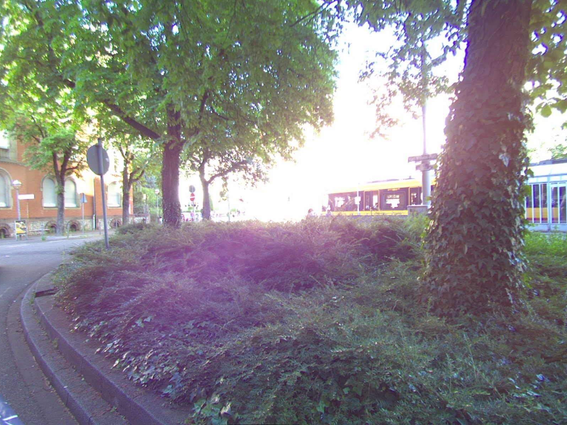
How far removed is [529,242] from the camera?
10.4 feet

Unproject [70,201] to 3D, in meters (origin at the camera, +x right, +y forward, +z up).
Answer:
(-18.43, 29.54, 0.89)

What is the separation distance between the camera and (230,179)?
892 inches

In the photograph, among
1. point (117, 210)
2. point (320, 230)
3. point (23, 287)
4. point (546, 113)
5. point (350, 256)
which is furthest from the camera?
point (117, 210)

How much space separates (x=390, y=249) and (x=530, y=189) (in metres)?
3.22

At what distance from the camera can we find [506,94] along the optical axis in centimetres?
314

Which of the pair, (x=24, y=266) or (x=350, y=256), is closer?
(x=350, y=256)

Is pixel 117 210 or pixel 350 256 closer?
pixel 350 256

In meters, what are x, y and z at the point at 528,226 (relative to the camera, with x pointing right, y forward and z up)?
(2.09, 3.17, -0.11)

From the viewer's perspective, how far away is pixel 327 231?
626 centimetres

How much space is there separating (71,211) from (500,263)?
33.1m

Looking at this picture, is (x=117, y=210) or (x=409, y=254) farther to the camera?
(x=117, y=210)

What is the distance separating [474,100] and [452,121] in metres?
0.25

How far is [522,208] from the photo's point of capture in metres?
3.14

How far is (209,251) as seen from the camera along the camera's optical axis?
5447 millimetres

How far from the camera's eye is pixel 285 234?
5.49 m

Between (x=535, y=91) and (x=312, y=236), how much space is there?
331 cm

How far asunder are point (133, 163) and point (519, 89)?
3010 cm

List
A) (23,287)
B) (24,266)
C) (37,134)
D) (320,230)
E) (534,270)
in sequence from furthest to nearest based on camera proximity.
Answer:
(37,134)
(24,266)
(23,287)
(320,230)
(534,270)

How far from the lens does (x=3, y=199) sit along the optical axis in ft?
77.3

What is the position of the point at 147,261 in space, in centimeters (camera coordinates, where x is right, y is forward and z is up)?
(-204, 520, -71)

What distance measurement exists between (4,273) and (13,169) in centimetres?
1946

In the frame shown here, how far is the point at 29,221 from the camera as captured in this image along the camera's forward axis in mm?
25532
